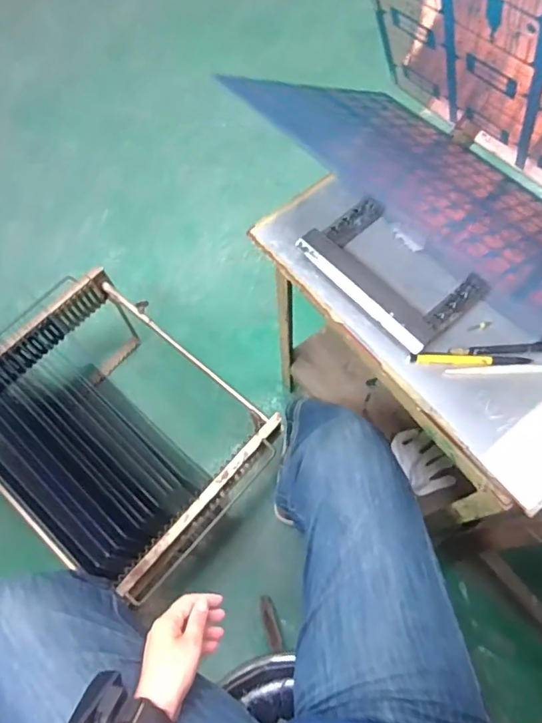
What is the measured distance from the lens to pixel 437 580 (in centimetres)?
53.7

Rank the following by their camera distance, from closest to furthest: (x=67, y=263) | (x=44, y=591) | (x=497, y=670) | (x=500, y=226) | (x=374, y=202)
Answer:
(x=500, y=226), (x=44, y=591), (x=374, y=202), (x=497, y=670), (x=67, y=263)

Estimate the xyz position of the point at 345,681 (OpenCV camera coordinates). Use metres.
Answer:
(0.072, 0.309, 0.499)

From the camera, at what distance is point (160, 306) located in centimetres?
121.6

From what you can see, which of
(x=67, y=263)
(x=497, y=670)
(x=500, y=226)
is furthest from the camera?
(x=67, y=263)

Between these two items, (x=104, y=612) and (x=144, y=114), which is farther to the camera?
(x=144, y=114)

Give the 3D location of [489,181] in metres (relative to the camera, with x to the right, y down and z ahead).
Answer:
(0.258, -0.212, 0.608)

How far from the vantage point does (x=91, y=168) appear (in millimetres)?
1360

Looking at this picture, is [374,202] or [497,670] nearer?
[374,202]

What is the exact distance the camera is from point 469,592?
3.124 feet

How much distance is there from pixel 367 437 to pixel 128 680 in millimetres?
353

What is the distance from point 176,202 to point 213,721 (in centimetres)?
112.2

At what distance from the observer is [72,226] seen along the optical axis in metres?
1.285

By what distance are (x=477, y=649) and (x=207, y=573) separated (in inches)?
19.78

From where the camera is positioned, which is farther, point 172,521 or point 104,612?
point 172,521

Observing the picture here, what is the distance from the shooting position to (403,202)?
65.3 centimetres

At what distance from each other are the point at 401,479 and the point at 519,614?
502 mm

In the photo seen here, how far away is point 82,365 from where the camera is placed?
109.7 cm

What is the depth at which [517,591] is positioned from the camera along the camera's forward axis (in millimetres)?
797

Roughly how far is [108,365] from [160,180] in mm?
532

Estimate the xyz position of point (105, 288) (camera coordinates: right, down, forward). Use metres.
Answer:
(-0.325, -0.143, 1.014)

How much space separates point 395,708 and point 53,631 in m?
0.349

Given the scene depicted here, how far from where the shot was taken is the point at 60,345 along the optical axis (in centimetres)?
107.5
